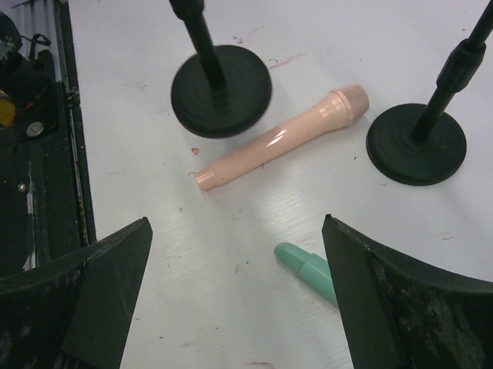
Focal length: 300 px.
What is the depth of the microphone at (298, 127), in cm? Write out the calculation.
Real size: about 23.2 cm
Opposite edges: (194, 176), (367, 95)
Size in pixels = sqrt((367 - 194)^2 + (176 - 95)^2) = 191 px
Depth = focal length * real size / size in pixels = 300 * 23.2 / 191 = 36.4 cm
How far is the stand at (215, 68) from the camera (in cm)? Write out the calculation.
Real size: about 9.5 cm
Opposite edges: (180, 68), (265, 68)
Size in pixels = 265 - 180 = 85 px
Depth = focal length * real size / size in pixels = 300 * 9.5 / 85 = 33.5 cm
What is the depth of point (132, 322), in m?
0.338
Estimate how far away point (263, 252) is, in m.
0.346
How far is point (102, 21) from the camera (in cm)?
58.0
